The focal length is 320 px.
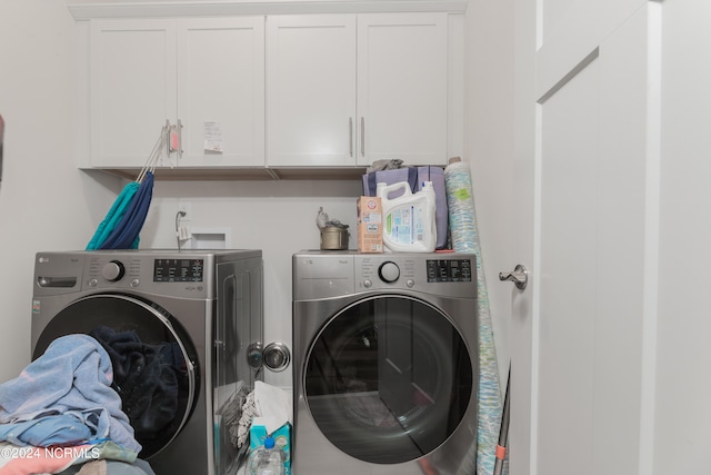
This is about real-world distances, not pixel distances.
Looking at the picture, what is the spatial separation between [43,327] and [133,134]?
913mm

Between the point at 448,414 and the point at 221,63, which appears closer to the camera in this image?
the point at 448,414

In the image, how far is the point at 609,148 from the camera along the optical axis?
0.54 m

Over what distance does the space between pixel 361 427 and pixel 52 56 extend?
2065 mm

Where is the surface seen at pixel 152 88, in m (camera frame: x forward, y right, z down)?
(1.52, -0.97, -0.72)

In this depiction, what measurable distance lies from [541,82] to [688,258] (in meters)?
0.52

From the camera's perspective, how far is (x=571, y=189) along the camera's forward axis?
2.10ft

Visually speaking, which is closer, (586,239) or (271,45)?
(586,239)

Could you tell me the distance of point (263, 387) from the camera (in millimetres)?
1504

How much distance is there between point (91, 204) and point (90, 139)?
340 millimetres

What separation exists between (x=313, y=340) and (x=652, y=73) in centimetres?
109

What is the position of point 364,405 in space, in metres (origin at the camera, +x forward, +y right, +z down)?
(1.16, 0.03, 0.62)

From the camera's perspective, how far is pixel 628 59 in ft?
1.63

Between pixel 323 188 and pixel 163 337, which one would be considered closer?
pixel 163 337

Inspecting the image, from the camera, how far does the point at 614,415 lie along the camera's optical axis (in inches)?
20.3

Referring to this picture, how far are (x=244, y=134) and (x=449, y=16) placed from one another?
1134mm

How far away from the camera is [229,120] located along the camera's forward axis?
1521 millimetres

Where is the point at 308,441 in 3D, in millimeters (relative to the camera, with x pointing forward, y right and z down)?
(1148, -172, 739)

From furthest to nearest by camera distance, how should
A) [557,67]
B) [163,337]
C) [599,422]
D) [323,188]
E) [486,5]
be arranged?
[323,188] > [486,5] > [163,337] > [557,67] > [599,422]

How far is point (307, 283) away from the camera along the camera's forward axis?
1164mm

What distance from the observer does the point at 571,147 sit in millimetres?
644

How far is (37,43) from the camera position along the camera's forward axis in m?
1.36

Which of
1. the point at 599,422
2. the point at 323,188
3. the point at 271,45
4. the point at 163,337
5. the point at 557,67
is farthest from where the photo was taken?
the point at 323,188
